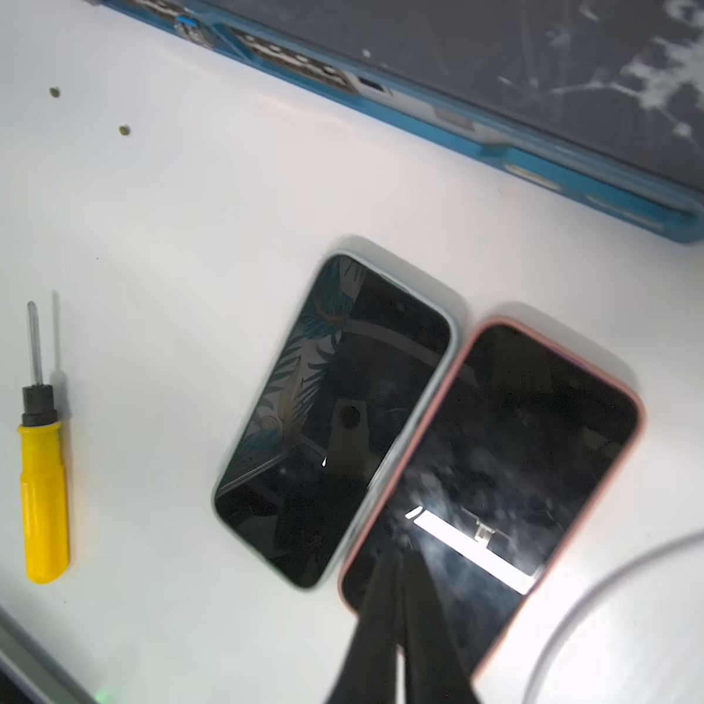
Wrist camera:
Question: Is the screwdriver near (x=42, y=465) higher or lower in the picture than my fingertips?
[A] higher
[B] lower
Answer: A

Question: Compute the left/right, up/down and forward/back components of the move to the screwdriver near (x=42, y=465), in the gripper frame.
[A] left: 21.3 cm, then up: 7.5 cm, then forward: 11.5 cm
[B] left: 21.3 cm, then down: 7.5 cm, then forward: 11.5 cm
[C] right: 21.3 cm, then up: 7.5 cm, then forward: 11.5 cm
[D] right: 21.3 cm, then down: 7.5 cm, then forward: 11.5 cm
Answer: B

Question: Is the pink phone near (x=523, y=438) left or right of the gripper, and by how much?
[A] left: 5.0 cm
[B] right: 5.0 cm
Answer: B

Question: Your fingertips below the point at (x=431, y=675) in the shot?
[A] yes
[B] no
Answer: B

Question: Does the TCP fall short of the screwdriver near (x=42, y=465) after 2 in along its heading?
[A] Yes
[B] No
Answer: A

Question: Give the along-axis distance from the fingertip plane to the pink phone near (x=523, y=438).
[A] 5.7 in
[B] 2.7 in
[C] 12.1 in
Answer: B

